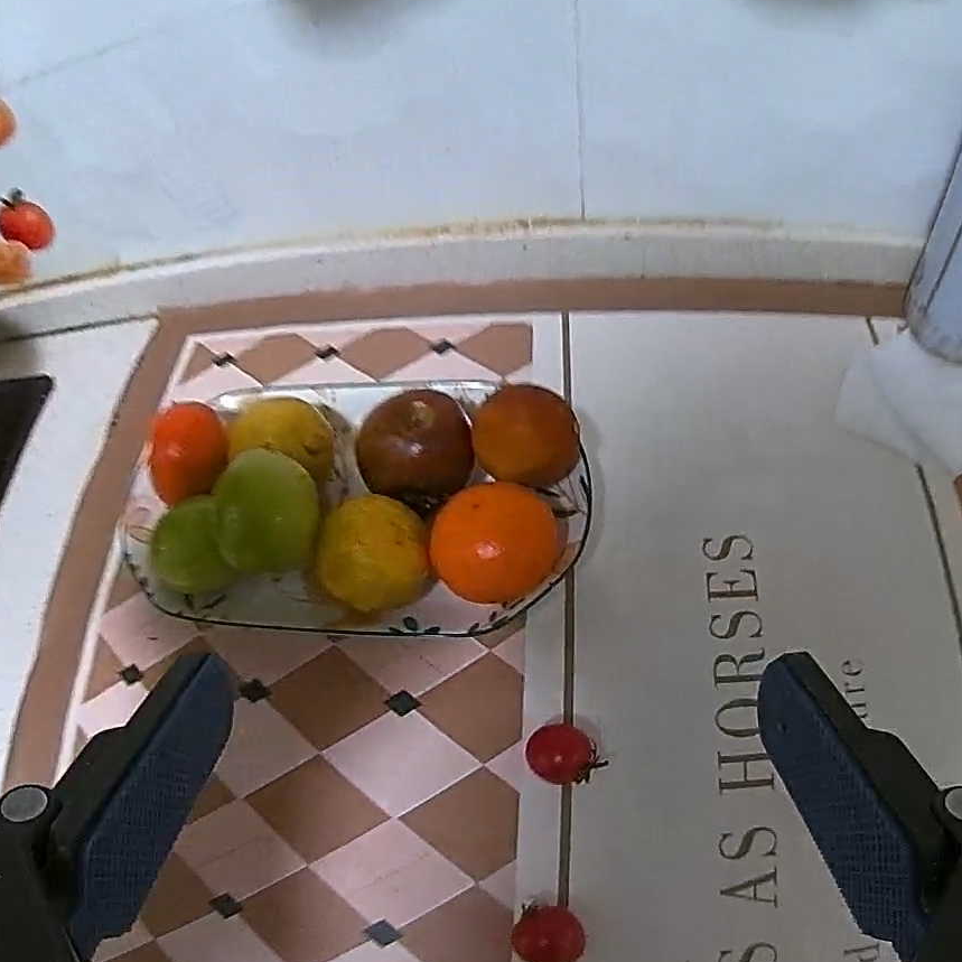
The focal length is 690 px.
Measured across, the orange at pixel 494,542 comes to 6.1 cm.
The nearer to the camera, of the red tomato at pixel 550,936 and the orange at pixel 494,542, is the red tomato.
